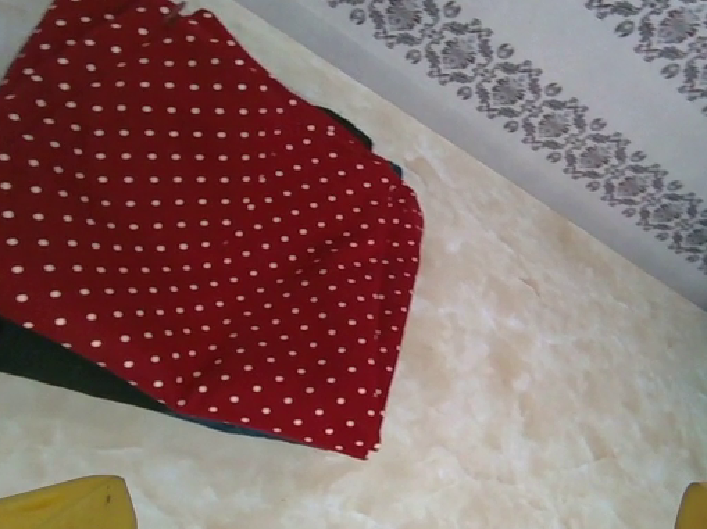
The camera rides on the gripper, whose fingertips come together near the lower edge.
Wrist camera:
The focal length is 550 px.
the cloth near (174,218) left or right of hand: left
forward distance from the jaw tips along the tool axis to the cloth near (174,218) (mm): 205
